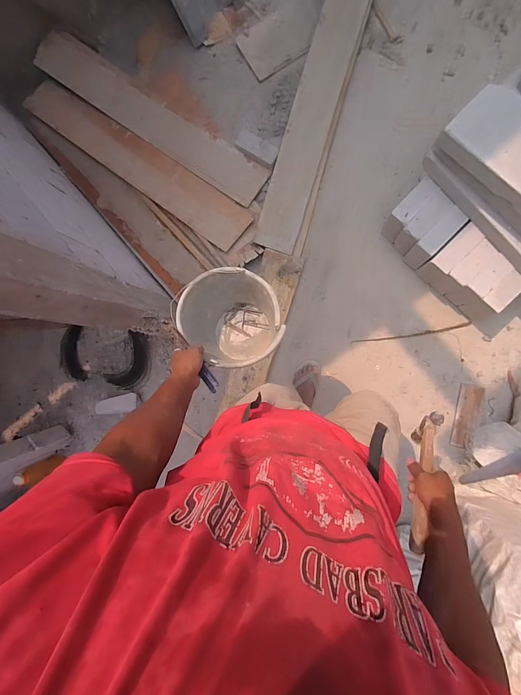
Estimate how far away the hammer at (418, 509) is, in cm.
65.5
